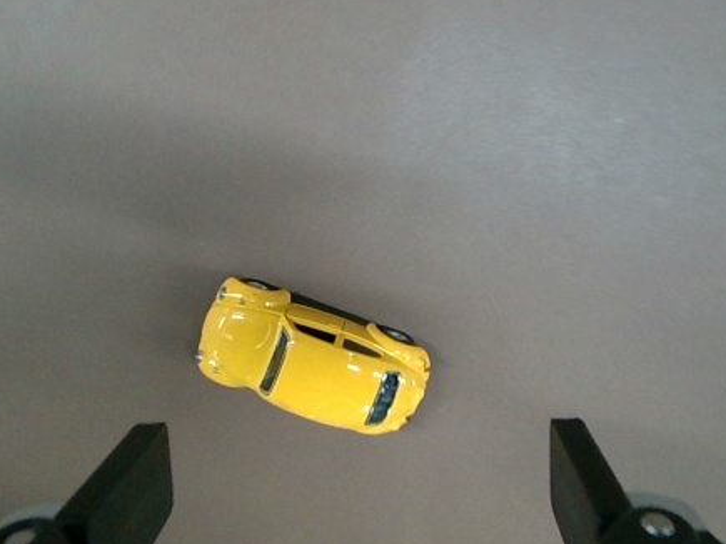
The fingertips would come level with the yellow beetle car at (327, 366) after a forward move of 10.2 centimetres.
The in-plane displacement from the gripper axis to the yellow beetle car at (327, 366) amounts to 2.0 centimetres to the left and 2.3 centimetres down.
